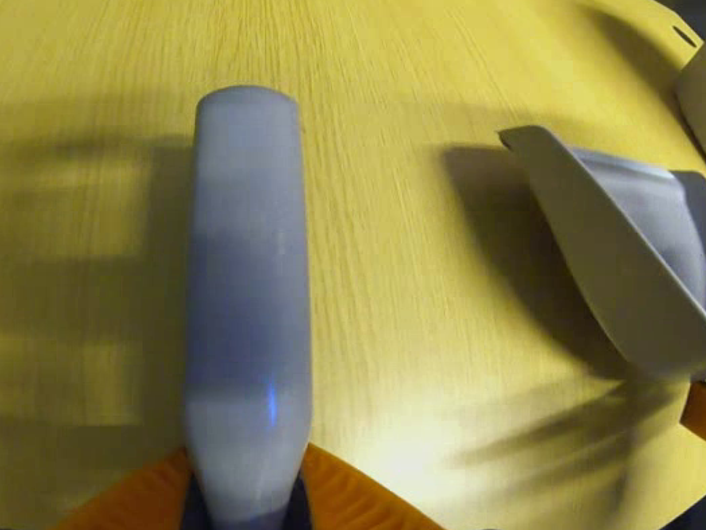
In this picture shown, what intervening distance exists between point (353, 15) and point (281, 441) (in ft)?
0.96

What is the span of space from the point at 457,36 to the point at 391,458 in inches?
11.89

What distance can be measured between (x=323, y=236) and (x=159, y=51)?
0.16m

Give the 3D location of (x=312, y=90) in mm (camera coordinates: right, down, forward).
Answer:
(-18, -109, 221)

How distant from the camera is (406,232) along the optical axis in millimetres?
202

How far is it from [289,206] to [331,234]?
8.1 cm

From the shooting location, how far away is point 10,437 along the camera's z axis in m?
0.12

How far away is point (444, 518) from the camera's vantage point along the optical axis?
16.3cm

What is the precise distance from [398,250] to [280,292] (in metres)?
0.10

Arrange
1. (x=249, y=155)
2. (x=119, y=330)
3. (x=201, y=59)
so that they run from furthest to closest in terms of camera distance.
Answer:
(x=201, y=59), (x=119, y=330), (x=249, y=155)

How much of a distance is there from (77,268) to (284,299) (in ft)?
0.38

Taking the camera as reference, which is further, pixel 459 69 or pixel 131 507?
pixel 459 69

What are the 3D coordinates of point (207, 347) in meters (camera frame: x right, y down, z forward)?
(-0.033, 0.022, 0.094)

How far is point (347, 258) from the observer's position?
191mm

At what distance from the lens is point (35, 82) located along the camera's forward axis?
18.2cm

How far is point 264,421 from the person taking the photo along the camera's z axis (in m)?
0.09

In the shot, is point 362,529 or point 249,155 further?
point 249,155

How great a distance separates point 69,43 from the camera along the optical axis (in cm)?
19.7

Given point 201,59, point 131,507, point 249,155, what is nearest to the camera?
point 131,507

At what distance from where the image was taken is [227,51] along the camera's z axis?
8.63 inches

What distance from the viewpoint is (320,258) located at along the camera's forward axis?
0.19 m

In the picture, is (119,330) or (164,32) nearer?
(119,330)

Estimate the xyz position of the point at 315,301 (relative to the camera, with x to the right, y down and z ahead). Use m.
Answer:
(-0.016, 0.018, 0.182)
